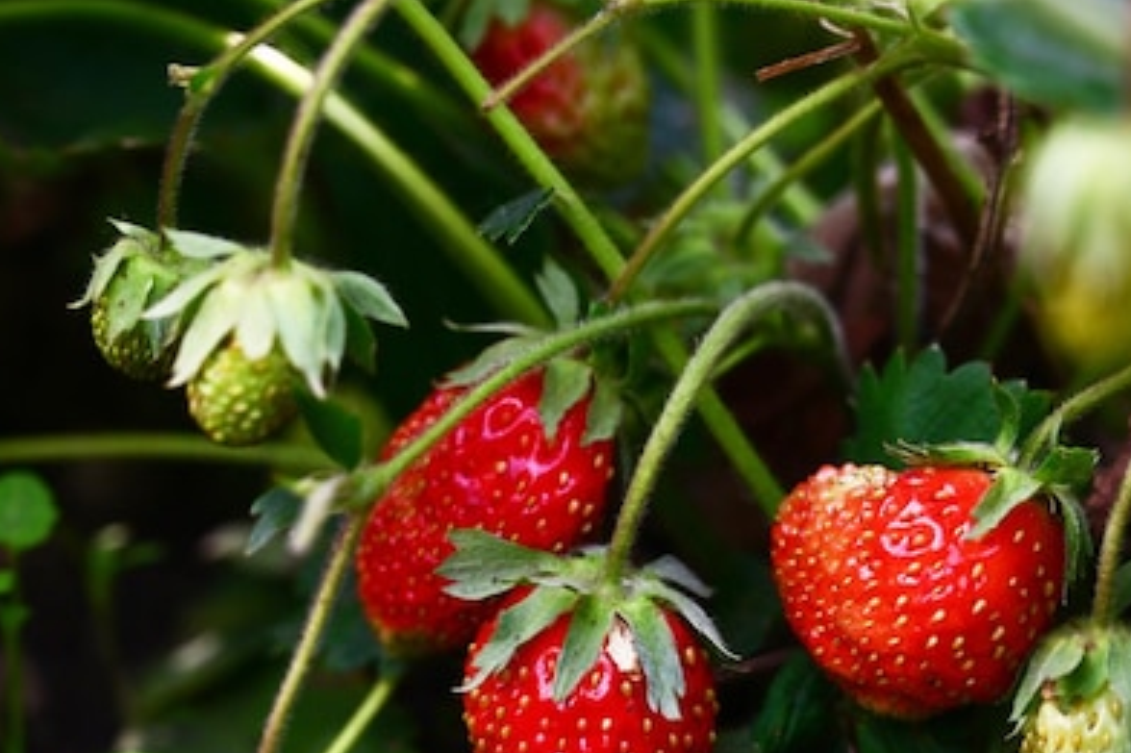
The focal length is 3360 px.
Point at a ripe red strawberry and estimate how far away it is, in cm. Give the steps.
Location: (916, 584)
Endpoints: (771, 552), (1054, 613)
Span in the image = √((1054 − 771)² + (613 − 552)²) = 289 px
True span ≈ 3.3 cm
Depth = focal length × true span / span in the image = 3360 × 3.3 / 289 = 38.4 cm
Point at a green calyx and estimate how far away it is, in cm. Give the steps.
Location: (584, 610)
Endpoints: (442, 572), (725, 647)
Span in the image = √((725 − 442)² + (647 − 572)²) = 293 px
True span ≈ 3.4 cm
Depth = focal length × true span / span in the image = 3360 × 3.4 / 293 = 39.0 cm
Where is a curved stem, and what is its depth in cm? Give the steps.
Location: (512, 373)
Endpoints: (353, 483), (705, 301)
Span in the image = √((705 − 353)² + (483 − 301)²) = 396 px
True span ≈ 4.5 cm
Depth = focal length × true span / span in the image = 3360 × 4.5 / 396 = 38.2 cm
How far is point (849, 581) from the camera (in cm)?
38.5
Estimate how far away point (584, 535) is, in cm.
40.4
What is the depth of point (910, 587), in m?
0.381
